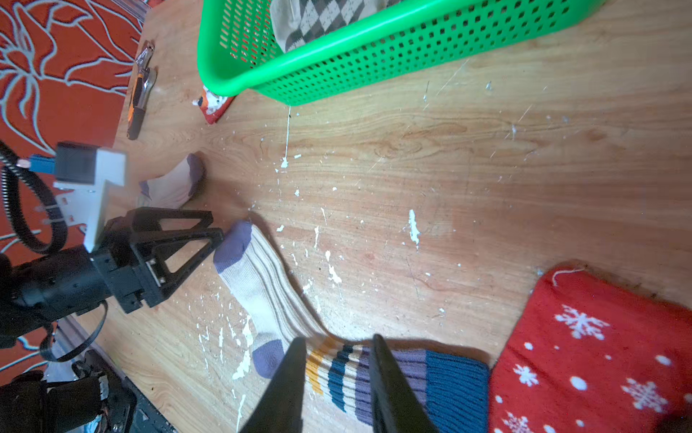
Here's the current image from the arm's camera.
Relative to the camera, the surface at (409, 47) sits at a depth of 19.1 cm.
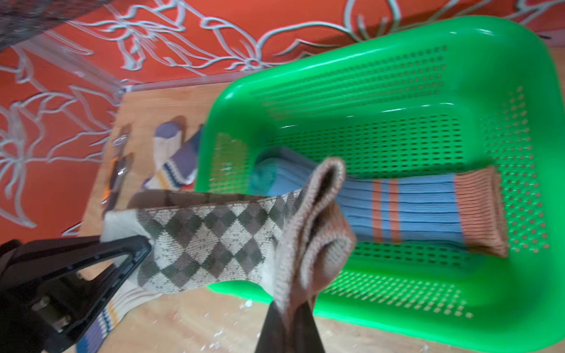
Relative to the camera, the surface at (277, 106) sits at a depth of 37.5 cm.
